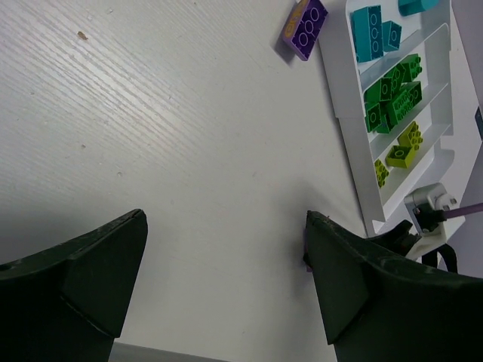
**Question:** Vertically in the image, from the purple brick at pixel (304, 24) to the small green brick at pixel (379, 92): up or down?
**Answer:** down

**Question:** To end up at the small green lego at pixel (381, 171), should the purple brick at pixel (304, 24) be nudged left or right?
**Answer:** right

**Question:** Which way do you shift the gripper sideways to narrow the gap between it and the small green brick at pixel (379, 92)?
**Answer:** right

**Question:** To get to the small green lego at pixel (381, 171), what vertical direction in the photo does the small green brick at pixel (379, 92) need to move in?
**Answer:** down

